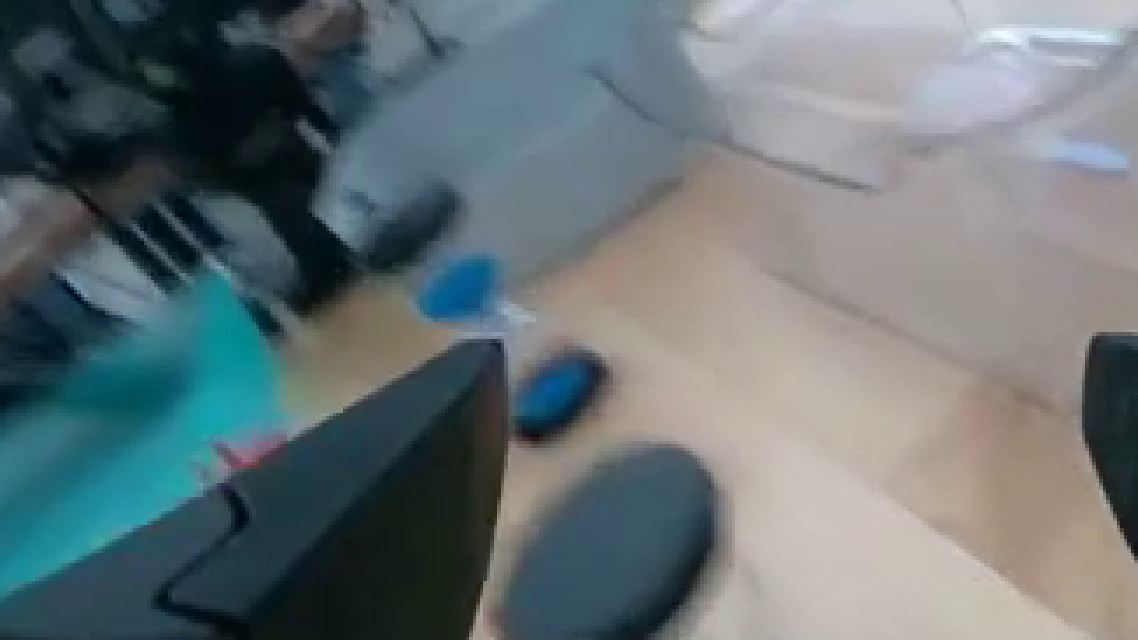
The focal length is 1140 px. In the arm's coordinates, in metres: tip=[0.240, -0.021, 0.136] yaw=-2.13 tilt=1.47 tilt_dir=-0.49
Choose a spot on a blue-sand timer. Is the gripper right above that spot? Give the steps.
Blue-sand timer: at (554, 379)
Spot straight below the gripper: below the picture
Offset right in the picture ≈ -0.181 m
Offset up in the picture ≈ 0.291 m
Picture right, in the arm's axes = (cos(yaw), sin(yaw)) = (cos(-2.13), sin(-2.13)) = (-0.531, -0.848)
Picture up, in the arm's axes = (-sin(yaw), cos(yaw)) = (0.848, -0.531)
Move = offset right × picture right + offset up × picture up = -0.181 × (-0.531, -0.848) + 0.291 × (0.848, -0.531) = (0.343, -0.001) m
New position = tip + move = (0.240, -0.021) + (0.343, -0.001) = (0.583, -0.022) m
Distance to move = √(0.343² + (-0.001)²) = 0.343 m
Lined up (within 0.02 m)? 0.343 ≥ 0.02, so no
